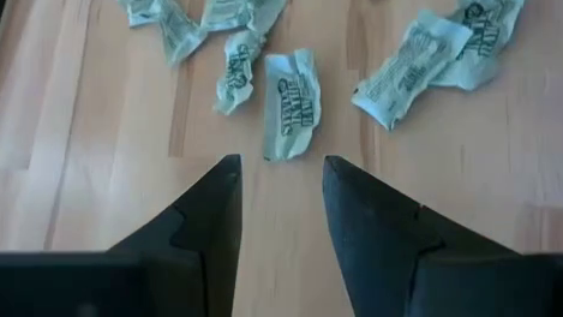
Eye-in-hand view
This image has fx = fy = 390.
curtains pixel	no curtains in view
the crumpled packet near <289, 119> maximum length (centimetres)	5.6
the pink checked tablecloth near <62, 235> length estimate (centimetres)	not in view
